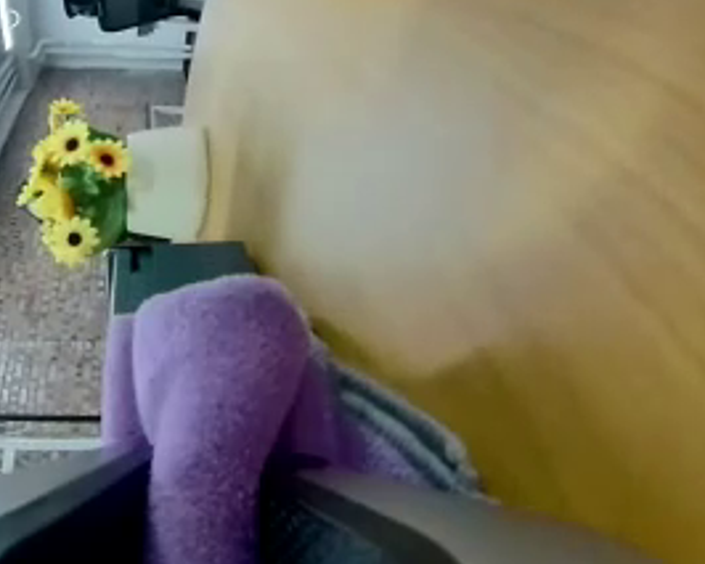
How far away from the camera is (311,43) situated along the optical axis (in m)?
0.15

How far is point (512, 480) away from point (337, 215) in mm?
98

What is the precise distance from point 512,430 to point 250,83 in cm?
22.9

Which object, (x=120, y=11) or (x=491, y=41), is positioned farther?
(x=120, y=11)

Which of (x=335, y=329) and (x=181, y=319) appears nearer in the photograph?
(x=181, y=319)

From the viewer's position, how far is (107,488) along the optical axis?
6.7 cm

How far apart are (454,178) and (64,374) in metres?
2.80

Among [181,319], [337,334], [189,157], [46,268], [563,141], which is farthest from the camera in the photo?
[46,268]

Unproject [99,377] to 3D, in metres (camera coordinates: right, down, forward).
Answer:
(-1.590, 0.667, 2.212)

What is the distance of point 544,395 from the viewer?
0.08 m

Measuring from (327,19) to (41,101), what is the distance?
5.41m

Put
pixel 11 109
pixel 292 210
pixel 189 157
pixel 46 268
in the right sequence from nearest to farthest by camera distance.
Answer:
1. pixel 292 210
2. pixel 189 157
3. pixel 46 268
4. pixel 11 109

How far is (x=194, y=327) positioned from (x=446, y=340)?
0.203ft

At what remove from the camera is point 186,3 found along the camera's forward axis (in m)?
1.46

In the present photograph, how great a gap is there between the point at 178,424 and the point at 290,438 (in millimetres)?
31

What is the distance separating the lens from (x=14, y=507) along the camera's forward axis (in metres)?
0.05

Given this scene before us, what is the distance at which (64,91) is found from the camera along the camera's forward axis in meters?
3.79

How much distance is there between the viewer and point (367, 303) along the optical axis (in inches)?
5.22

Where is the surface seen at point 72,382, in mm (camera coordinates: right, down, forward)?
(-1732, 702, 2106)

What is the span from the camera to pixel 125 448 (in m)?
0.08

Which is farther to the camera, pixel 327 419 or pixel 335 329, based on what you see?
pixel 335 329

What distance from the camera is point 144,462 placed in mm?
81

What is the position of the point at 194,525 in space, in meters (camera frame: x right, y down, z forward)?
(-0.030, 0.055, 0.076)
